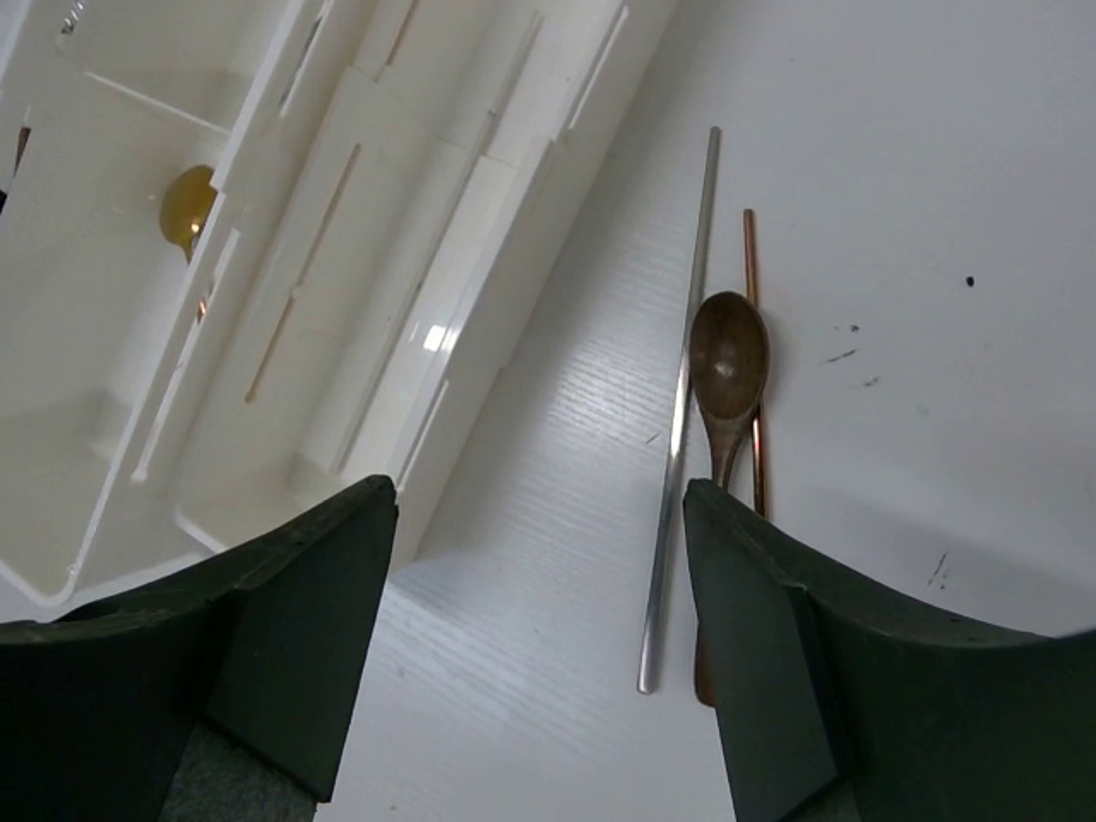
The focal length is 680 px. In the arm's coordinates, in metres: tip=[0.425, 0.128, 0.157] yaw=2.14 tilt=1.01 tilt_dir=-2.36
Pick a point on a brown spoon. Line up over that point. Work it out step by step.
Brown spoon: at (728, 338)
Spot straight below the gripper: (655, 484)
Error right in the picture ≈ 0.032 m
Error up in the picture ≈ 0.056 m
Picture right, in the arm's axes = (cos(yaw), sin(yaw)) = (cos(2.14), sin(2.14)) = (-0.539, 0.842)
Picture up, in the arm's axes = (-sin(yaw), cos(yaw)) = (-0.842, -0.539)
Move = error right × picture right + error up × picture up = 0.032 × (-0.539, 0.842) + 0.056 × (-0.842, -0.539) = (-0.064, -0.003) m
Goal = tip + move = (0.425, 0.128) + (-0.064, -0.003) = (0.361, 0.125) m
Length of the move = √((-0.064)² + (-0.003)²) = 0.064 m
Lined up before the move (within 0.02 m)? 0.064 ≥ 0.02, so no
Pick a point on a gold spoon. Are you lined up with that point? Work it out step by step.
Gold spoon: at (189, 197)
Spot straight below the gripper: (655, 484)
Error right in the picture ≈ -0.241 m
Error up in the picture ≈ 0.146 m
Picture right, in the arm's axes = (cos(yaw), sin(yaw)) = (cos(2.14), sin(2.14)) = (-0.539, 0.842)
Picture up, in the arm's axes = (-sin(yaw), cos(yaw)) = (-0.842, -0.539)
Move = error right × picture right + error up × picture up = -0.241 × (-0.539, 0.842) + 0.146 × (-0.842, -0.539) = (0.007, -0.282) m
Goal = tip + move = (0.425, 0.128) + (0.007, -0.282) = (0.432, -0.154) m
Length of the move = √(0.007² + (-0.282)²) = 0.282 m
Lined up (within 0.02 m)? 0.282 ≥ 0.02, so no
